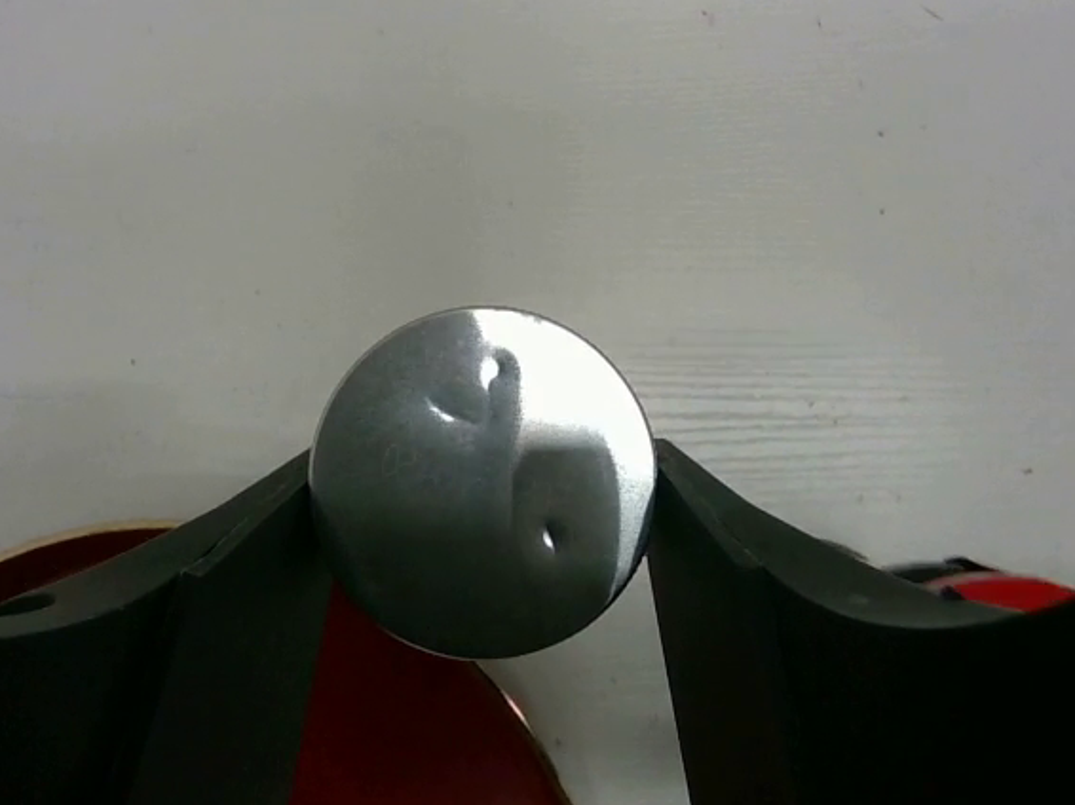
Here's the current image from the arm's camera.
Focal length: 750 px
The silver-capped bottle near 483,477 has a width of 56 millimeters.
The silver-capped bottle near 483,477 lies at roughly 120 millimeters from the camera.
